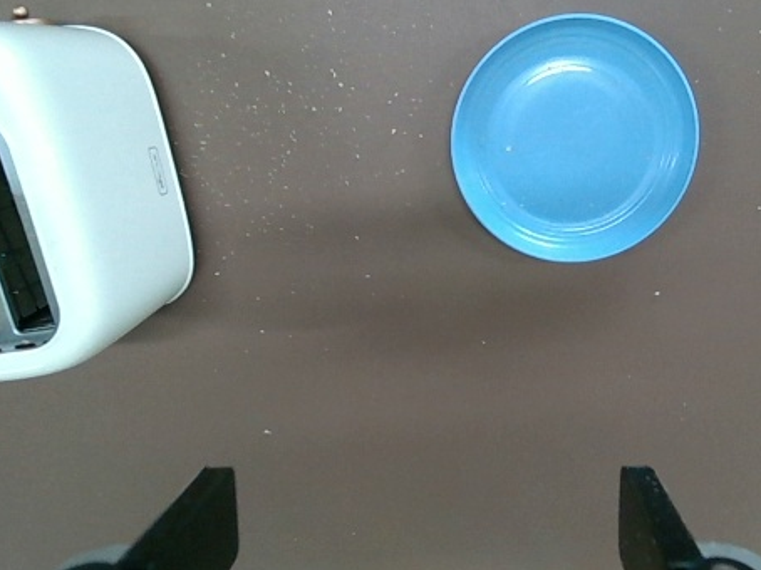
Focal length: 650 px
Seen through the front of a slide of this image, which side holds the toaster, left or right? left
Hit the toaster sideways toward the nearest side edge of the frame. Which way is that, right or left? left
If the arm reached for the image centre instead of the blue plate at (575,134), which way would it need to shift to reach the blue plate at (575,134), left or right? right
